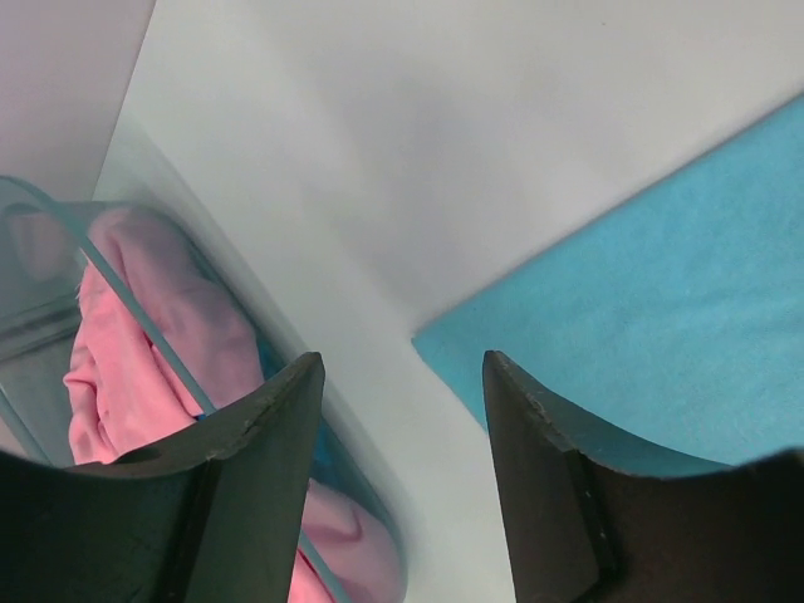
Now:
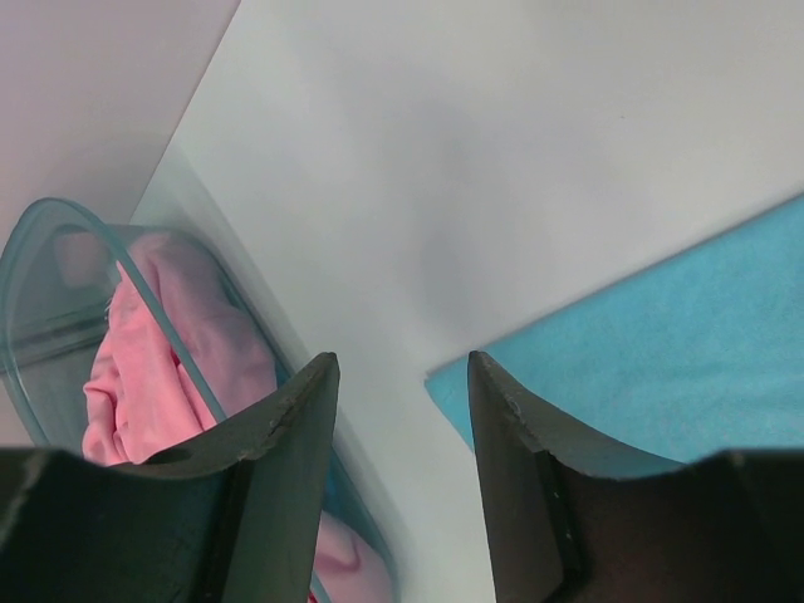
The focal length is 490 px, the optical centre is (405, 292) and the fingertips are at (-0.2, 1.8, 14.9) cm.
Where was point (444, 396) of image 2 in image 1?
[433, 353]
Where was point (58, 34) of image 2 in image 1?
out of view
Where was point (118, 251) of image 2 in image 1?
[76, 232]
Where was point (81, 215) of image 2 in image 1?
[29, 193]
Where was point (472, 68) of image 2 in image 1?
out of view
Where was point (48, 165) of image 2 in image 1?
out of view
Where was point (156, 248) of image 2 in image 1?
[116, 223]
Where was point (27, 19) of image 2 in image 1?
out of view
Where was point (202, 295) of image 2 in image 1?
[170, 270]
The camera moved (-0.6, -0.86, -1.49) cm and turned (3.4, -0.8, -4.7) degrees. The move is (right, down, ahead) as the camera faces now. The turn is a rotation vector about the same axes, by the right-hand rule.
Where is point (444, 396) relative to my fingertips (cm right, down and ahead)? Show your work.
Same point in image 1: (433, 353)
Lens distortion: small, but the point shifts too little to triangulate reliably
Depth by eye: about 25.1 cm
Right of the camera = (x - centre x) * depth / focal length = (444 - 405) * 25.1 / 490 = 2.0 cm
Down from the camera = (y - centre y) * depth / focal length = (396 - 292) * 25.1 / 490 = 5.3 cm
From the fingertips = (right, down, depth) - fingertips = (2.0, 5.3, 25.1) - (-0.2, 1.8, 14.9) = (2.2, 3.5, 10.2) cm
Is that point where the fingertips would close? no
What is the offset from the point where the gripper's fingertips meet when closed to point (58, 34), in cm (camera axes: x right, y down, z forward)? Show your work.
Same point in image 1: out of view, so can't triangulate
Depth by eye: about 21.3 cm
Right of the camera = (x - centre x) * depth / focal length = (58 - 405) * 21.3 / 490 = -15.1 cm
Down from the camera = (y - centre y) * depth / focal length = (34 - 292) * 21.3 / 490 = -11.2 cm
From the fingertips = (right, down, depth) - fingertips = (-15.1, -11.2, 21.3) - (-0.2, 1.8, 14.9) = (-14.9, -13.0, 6.4) cm
Is that point where the fingertips would close? no
